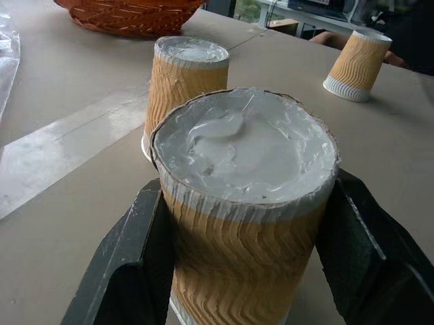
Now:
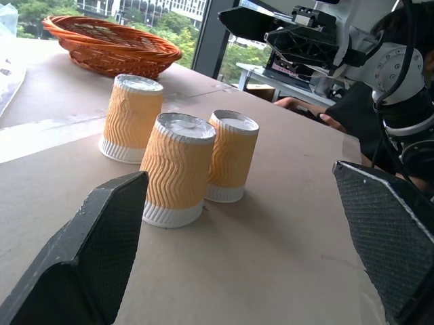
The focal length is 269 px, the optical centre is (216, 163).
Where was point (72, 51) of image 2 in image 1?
[73, 9]
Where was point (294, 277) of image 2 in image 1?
out of view
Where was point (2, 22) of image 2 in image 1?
out of view
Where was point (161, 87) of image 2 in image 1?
[223, 52]
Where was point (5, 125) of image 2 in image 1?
[9, 140]
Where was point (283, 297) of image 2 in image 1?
out of view
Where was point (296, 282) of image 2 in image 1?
out of view
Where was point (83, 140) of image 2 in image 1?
[119, 143]
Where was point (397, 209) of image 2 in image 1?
on the gripper
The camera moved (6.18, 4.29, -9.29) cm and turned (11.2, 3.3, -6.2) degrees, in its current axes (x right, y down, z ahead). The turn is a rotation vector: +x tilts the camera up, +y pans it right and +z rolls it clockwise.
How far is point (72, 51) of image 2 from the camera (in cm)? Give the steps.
In image 1: (73, 9)
Lens distortion: too large to triangulate
Depth by eye ≈ 44.1 cm
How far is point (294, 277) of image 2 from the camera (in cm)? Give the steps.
In image 1: out of view, so can't triangulate
Depth by eye ≈ 21.8 cm
